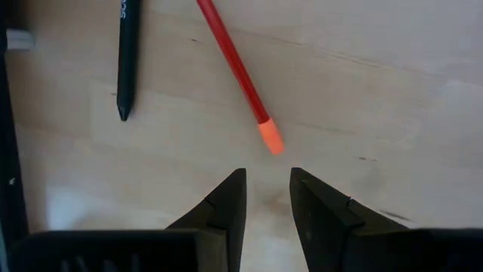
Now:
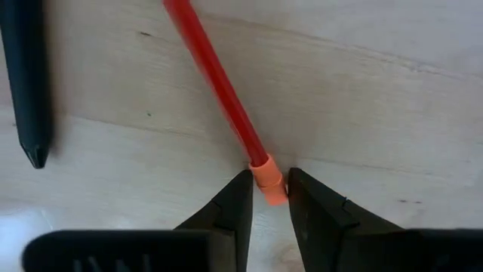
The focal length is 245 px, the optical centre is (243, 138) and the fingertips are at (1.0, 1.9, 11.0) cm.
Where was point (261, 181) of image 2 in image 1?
[264, 134]
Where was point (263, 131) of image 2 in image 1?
[267, 102]
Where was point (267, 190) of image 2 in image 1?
[269, 140]
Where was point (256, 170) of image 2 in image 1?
[260, 126]
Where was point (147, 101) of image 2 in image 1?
[194, 82]
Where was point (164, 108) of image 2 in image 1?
[205, 87]
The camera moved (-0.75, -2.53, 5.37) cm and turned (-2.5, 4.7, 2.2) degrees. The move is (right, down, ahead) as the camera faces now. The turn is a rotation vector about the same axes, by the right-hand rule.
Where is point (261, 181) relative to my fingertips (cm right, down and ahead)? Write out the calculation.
Match in image 1: (264, 134)
Lens distortion: small
Corrected for the turn = (264, 134) rotated by (2.5, -4.7, -2.2) degrees = (243, 123)
Shift in y = 123 - 181 = -58 px
Pixels from centre = 123 - 138 = -15 px
Depth = (focal length · move down - pixels from centre · move ahead) / shift = (245 · (-2.53) - (-15) · 5.37) / (-58) = (-619.85 - (-80.55)) / (-58) = -539.3 / (-58) = 9.3 cm
Right of the camera = (x - centre x) · depth / focal length = (261 - 243) · 9.3 / 245 = 0.7 cm
Down from the camera = (y - centre y) · depth / focal length = (181 - 138) · 9.3 / 245 = 1.6 cm
From the fingertips = (right, down, depth) - fingertips = (0.7, 1.6, 9.3) - (1.0, 1.9, 11.0) = (-0.3, -0.3, -1.7) cm
Is that point where the fingertips would close? yes
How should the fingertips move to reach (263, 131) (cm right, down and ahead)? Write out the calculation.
Match in image 1: (267, 102)
Lens distortion: small
Corrected for the turn = (267, 102) rotated by (2.5, -4.7, -2.2) degrees = (245, 91)
Shift in y = 91 - 131 = -40 px
Pixels from centre = 91 - 138 = -47 px
Depth = (focal length · move down - pixels from centre · move ahead) / shift = (245 · (-2.53) - (-47) · 5.37) / (-40) = (-619.85 - (-252.39)) / (-40) = -367.46 / (-40) = 9.2 cm
Right of the camera = (x - centre x) · depth / focal length = (263 - 243) · 9.2 / 245 = 0.8 cm
Down from the camera = (y - centre y) · depth / focal length = (131 - 138) · 9.2 / 245 = -0.3 cm
From the fingertips = (right, down, depth) - fingertips = (0.8, -0.3, 9.2) - (1.0, 1.9, 11.0) = (-0.2, -2.2, -1.8) cm
Is that point where the fingertips would close? no
